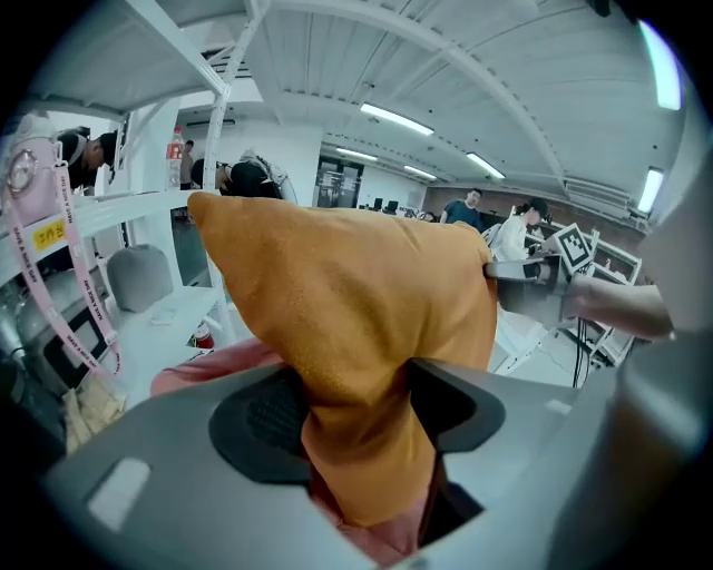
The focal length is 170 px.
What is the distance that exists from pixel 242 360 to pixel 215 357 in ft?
0.10

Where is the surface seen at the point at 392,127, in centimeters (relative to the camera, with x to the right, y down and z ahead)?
(71.7, -330.1, 284.6)

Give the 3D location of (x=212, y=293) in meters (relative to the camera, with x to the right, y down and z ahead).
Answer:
(-0.659, 0.062, 0.606)

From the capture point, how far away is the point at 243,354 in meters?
0.17

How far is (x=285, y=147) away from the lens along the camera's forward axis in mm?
3063

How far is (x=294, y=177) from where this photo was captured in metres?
3.47

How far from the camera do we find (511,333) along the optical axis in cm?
103.3

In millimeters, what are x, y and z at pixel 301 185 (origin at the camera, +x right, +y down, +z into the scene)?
(-1406, -2285, 3619)

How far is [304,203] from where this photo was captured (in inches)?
151.28

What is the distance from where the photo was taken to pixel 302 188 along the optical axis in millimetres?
3668

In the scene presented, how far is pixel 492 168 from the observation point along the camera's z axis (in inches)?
102.49

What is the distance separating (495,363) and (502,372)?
233mm

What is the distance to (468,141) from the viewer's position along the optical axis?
2.49m

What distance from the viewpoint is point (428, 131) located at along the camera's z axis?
2064 millimetres

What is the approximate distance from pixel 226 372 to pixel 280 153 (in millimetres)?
4503
